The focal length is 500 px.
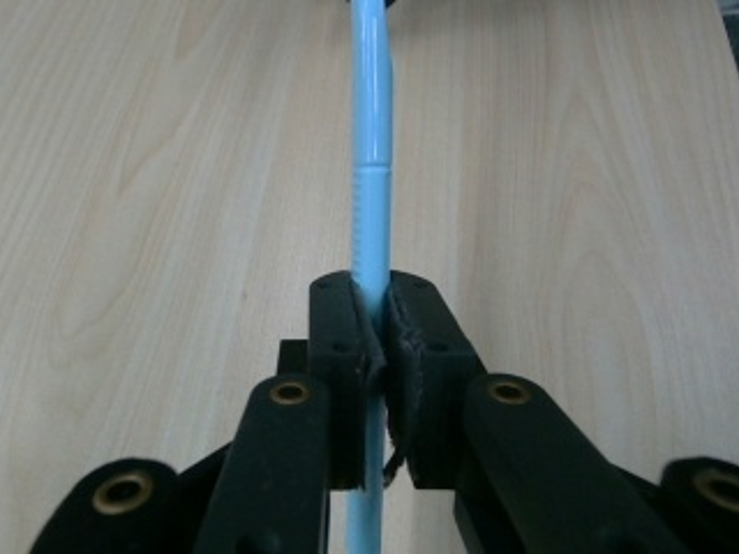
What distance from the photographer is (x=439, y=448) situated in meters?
0.079

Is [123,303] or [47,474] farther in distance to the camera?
[123,303]

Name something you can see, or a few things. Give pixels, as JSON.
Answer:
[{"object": "blue handle", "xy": [370, 174]}]

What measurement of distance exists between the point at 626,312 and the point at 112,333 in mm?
189

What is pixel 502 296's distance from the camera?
0.603ft

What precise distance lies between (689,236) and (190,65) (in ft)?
0.787

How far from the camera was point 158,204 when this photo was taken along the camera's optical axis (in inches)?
8.53

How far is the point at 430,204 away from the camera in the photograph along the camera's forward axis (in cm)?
20.4

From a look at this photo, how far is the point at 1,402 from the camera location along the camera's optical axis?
18.1cm

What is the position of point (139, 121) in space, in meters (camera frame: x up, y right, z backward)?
(0.078, -0.115, -0.242)

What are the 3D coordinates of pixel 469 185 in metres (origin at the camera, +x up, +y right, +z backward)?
(0.037, 0.040, -0.207)

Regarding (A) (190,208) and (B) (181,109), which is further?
(B) (181,109)

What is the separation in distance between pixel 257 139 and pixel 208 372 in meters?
0.111

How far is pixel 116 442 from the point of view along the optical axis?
0.559ft

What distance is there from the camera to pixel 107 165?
0.230 metres

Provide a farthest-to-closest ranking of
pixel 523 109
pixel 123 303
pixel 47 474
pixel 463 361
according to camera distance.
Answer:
pixel 523 109 → pixel 123 303 → pixel 47 474 → pixel 463 361

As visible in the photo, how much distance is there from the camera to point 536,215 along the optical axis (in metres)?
0.197
